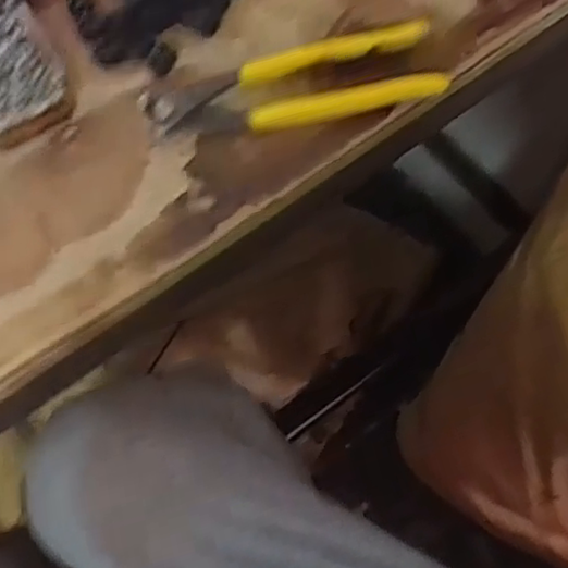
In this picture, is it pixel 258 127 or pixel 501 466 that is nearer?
pixel 258 127

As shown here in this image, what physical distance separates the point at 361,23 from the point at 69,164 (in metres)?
0.190

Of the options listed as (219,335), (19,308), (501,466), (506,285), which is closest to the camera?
(19,308)

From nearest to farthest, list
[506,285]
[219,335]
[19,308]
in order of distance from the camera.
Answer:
[19,308]
[506,285]
[219,335]

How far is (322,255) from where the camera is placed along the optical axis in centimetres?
103.2

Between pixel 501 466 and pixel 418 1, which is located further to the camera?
pixel 501 466

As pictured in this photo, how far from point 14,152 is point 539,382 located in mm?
447

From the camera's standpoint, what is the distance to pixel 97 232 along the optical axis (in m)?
0.408

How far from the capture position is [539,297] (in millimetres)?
625

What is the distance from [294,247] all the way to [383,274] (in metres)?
0.284

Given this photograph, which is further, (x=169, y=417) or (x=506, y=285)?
(x=506, y=285)

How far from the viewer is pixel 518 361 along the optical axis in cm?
67.5

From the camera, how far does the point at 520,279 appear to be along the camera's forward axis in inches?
25.97

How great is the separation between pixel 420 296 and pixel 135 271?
74.6 cm

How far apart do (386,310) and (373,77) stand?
2.356 feet

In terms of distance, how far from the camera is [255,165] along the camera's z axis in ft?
1.364

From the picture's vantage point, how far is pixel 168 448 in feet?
1.409

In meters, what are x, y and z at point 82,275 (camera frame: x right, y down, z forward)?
(-0.104, -0.004, 0.397)

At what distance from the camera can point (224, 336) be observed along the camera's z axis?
1.100m

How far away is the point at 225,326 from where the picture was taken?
3.598 ft

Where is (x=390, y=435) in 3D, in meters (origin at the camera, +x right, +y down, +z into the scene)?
(0.149, 0.213, 1.092)

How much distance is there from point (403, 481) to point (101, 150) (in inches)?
30.59

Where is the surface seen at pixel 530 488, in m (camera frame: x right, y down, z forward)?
(0.239, 0.198, 0.759)
